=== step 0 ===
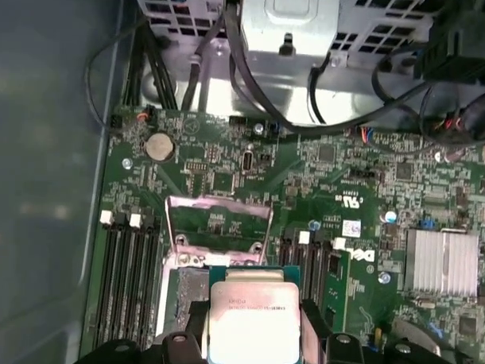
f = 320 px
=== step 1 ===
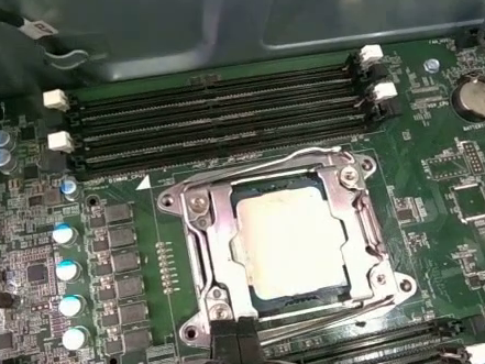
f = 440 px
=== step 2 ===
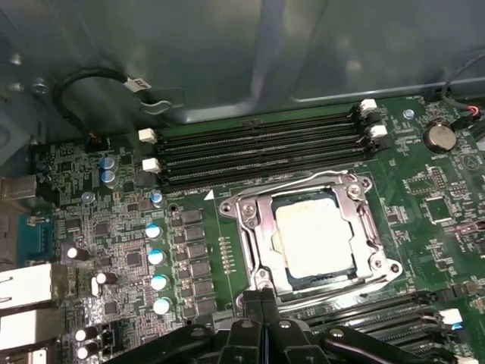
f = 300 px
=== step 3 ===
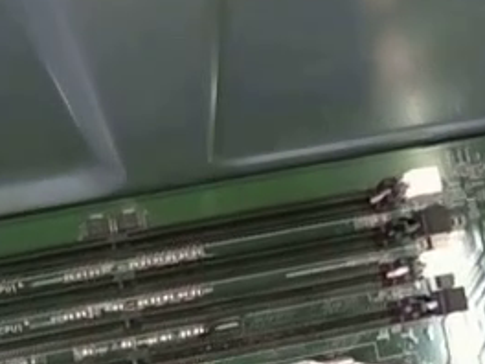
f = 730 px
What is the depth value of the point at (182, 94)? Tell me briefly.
The point at (182, 94) sits about 141 mm away.
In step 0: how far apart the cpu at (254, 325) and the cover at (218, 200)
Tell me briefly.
Straight line: 102 mm.
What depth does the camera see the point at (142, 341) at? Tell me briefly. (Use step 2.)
I'd say 160 mm.
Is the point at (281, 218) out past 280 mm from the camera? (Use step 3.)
no
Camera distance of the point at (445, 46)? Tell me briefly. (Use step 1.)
It's 237 mm away.
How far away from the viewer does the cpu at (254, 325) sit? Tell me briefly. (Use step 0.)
Maybe 146 mm.
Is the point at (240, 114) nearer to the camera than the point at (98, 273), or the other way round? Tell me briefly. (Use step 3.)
That's the point at (240, 114).
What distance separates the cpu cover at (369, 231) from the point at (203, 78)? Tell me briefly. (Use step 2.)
That's roughly 135 mm.
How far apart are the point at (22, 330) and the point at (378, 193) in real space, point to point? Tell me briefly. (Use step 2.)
Somewhere around 208 mm.
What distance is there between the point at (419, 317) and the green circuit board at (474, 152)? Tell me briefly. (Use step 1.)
Somewhere around 86 mm.
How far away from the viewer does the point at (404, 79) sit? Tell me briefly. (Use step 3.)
It's 157 mm away.
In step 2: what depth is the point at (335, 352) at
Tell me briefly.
Depth: 102 mm.
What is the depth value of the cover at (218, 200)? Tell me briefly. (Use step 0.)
Approximately 230 mm.
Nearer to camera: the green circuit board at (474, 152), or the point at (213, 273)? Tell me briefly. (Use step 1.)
It looks like the point at (213, 273) is nearer.
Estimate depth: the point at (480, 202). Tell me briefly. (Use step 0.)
Depth: 232 mm.
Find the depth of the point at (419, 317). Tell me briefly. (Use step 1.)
Roughly 192 mm.
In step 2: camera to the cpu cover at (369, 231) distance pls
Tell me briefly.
184 mm, roughly.
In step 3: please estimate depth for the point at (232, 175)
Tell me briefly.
The camera is 197 mm from the point at (232, 175).
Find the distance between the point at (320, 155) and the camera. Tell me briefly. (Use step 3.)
Depth: 196 mm.
